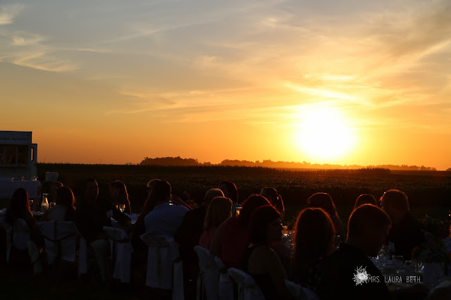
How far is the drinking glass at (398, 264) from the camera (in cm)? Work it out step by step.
Edges: (397, 255), (397, 273)
True span ~ 15.6 cm
Span in pixels = 273 - 255 = 18 px
Focal length ~ 490 px
Depth = focal length * true span / span in pixels = 490 * 15.6 / 18 = 424.7 cm
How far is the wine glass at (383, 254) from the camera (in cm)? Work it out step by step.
Edges: (387, 245), (381, 267)
True span ~ 20.7 cm
Span in pixels = sqrt((387 - 381)**2 + (267 - 245)**2) = 23 px
Depth = focal length * true span / span in pixels = 490 * 20.7 / 23 = 441.0 cm
